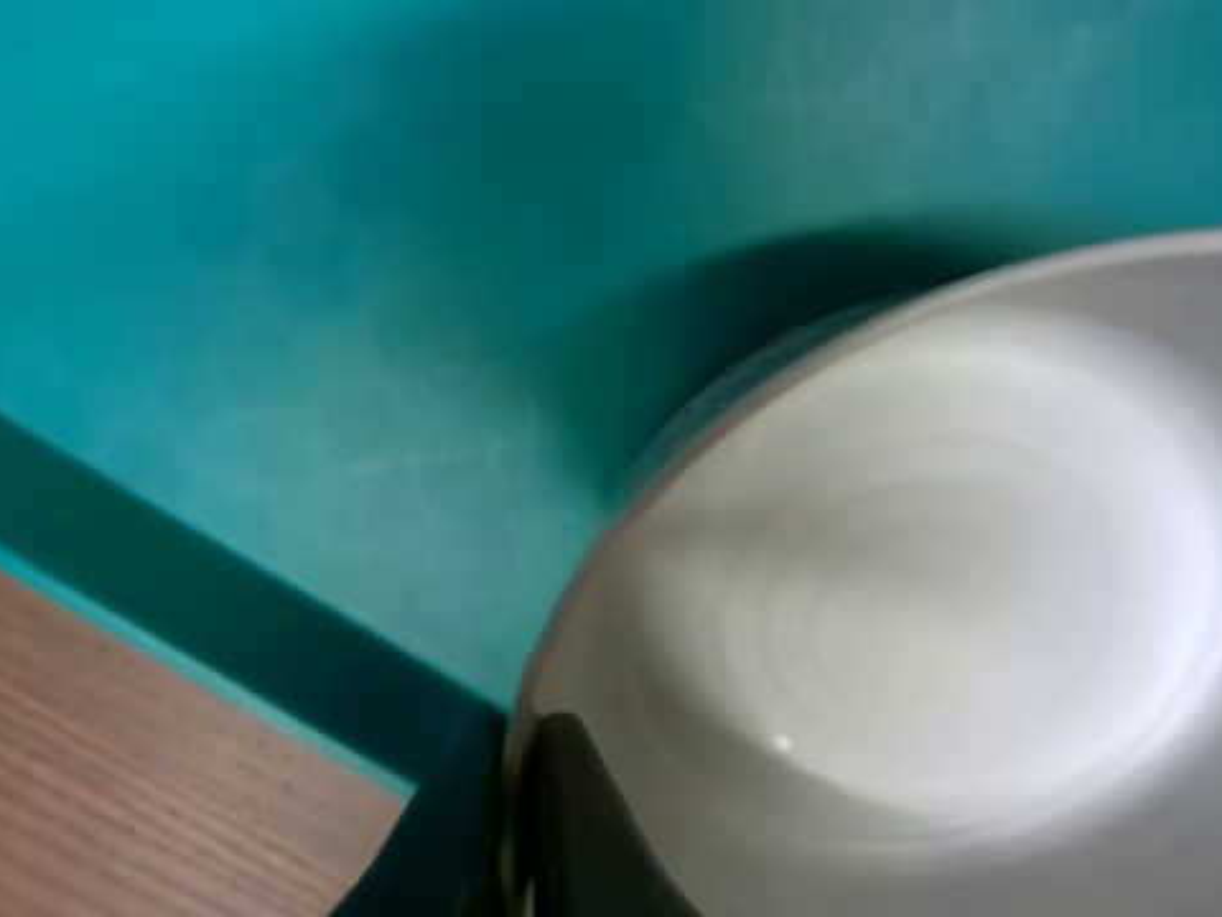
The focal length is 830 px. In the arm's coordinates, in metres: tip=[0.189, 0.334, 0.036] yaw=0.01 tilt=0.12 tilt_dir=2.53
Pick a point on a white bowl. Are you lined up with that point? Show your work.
White bowl: at (930, 587)
Spot straight below the gripper: (540, 582)
Gap right in the image ≈ 0.054 m
Gap up in the image ≈ 0.009 m
Image right, in the arm's axes = (cos(yaw), sin(yaw)) = (cos(0.01), sin(0.01)) = (1.000, 0.010)
Image up, in the arm's axes = (-sin(yaw), cos(yaw)) = (-0.010, 1.000)
Move = gap right × image right + gap up × image up = 0.054 × (1.000, 0.010) + 0.009 × (-0.010, 1.000) = (0.054, 0.010) m
New position = tip + move = (0.189, 0.334) + (0.054, 0.010) = (0.243, 0.344) m
Length of the move = √(0.054² + 0.010²) = 0.055 m
Lined up (within 0.02 m)? 0.055 ≥ 0.02, so no
